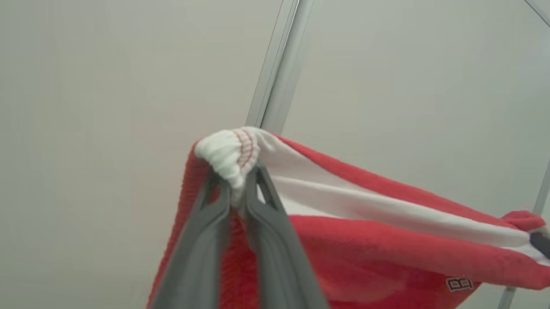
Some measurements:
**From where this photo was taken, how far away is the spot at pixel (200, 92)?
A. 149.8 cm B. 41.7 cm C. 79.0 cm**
B

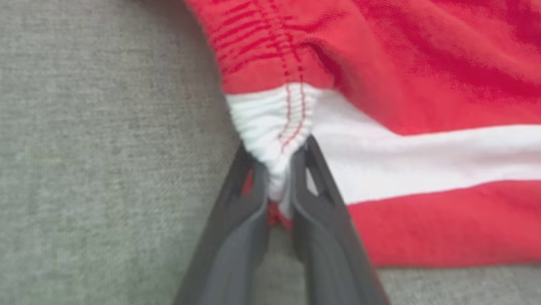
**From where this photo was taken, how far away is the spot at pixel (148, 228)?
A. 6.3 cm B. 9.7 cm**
B

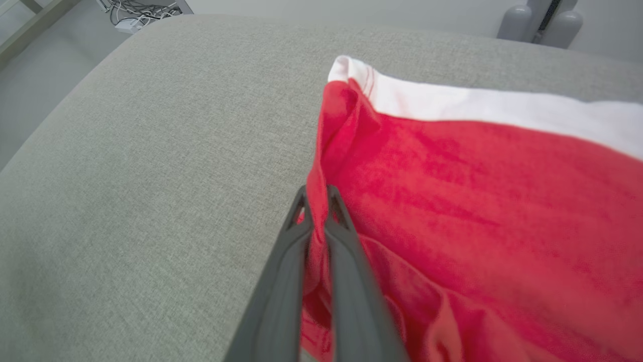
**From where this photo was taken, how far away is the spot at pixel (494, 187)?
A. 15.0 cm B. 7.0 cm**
A

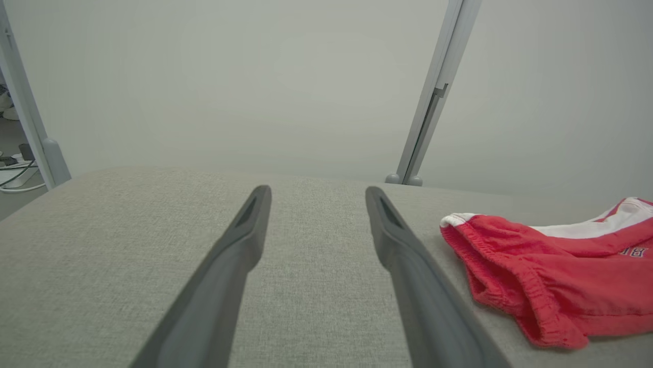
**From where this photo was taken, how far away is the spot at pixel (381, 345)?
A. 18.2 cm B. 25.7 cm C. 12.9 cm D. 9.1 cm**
A

